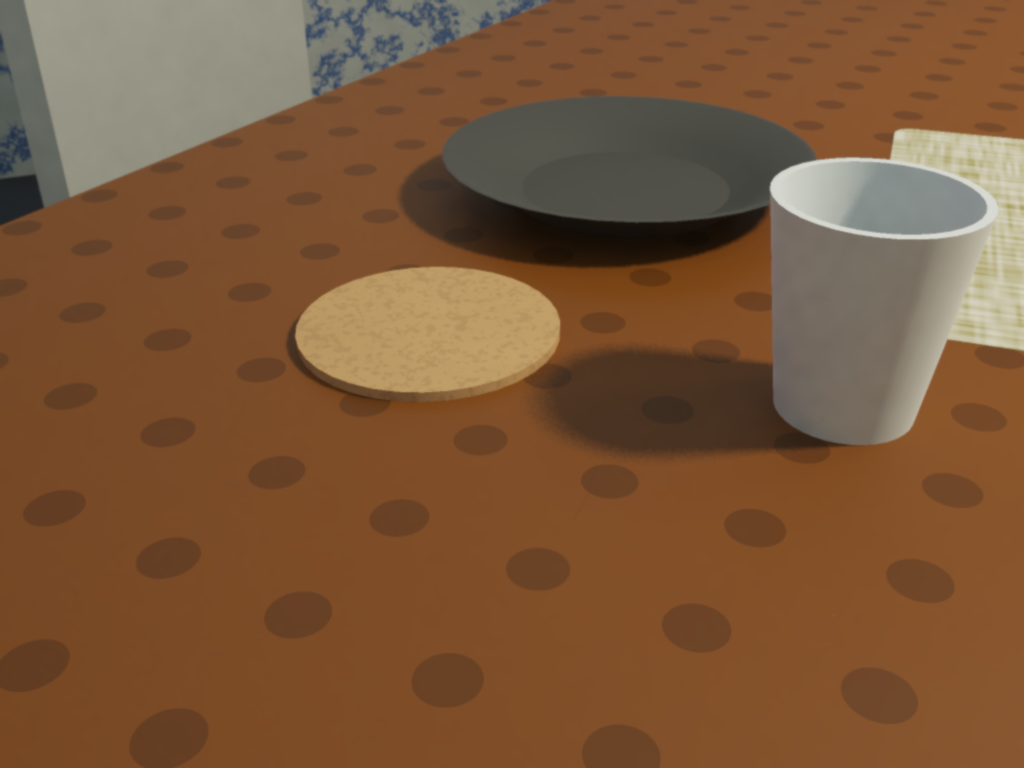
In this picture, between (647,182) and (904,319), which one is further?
(647,182)

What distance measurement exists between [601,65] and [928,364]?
1.561 feet

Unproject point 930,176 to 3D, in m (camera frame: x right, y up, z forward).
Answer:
(0.138, 0.068, 0.353)

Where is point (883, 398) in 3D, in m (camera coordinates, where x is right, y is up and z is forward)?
(0.119, -0.005, 0.343)

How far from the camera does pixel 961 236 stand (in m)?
0.309

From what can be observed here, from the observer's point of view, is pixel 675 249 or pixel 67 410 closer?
pixel 67 410

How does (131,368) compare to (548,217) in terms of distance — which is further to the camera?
(548,217)

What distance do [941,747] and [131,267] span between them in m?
0.377

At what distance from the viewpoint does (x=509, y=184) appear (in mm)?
541

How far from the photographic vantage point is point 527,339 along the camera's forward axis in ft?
1.344

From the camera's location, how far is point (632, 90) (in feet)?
2.313

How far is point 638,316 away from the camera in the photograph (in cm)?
43.4

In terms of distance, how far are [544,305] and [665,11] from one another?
0.558 metres

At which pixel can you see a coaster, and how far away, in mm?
(427,334), 413 mm

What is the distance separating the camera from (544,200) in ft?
1.740

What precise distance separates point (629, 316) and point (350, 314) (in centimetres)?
11.2

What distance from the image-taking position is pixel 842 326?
32.9 cm

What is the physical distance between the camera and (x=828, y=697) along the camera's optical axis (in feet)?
0.862
